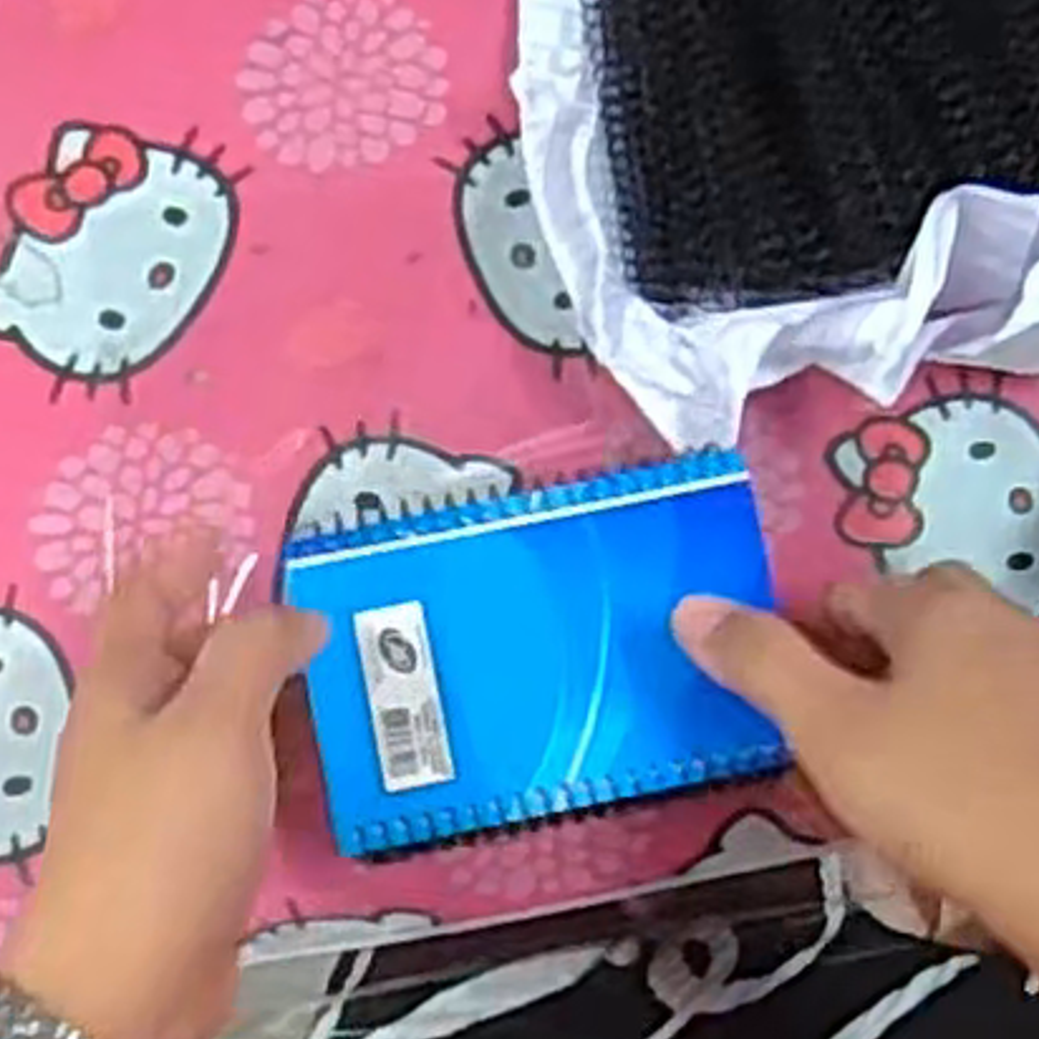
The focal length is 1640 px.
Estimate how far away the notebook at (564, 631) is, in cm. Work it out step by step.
Edges: (305, 700), (775, 598)
True size ~ 13.4 cm
Size in pixels = sqrt((775 - 305)**2 + (700 - 598)**2) = 481 px
Depth = focal length * true size / size in pixels = 1640 * 13.4 / 481 = 45.7 cm
